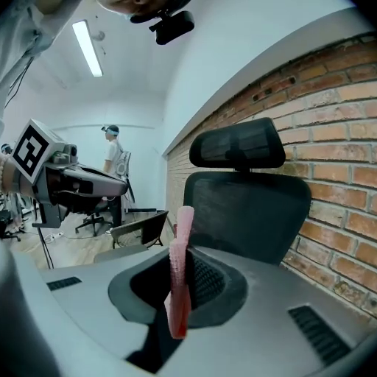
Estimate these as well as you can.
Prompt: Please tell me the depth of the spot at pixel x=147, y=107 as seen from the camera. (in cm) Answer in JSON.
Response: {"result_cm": 244.6}

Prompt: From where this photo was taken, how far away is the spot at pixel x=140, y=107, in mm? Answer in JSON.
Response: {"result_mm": 2382}

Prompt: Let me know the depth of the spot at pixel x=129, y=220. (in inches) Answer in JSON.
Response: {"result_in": 89.8}

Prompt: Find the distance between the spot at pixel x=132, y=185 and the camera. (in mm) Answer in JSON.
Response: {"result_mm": 2579}

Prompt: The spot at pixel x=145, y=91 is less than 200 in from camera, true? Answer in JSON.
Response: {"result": true}

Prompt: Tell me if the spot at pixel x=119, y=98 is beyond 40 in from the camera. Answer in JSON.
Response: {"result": true}

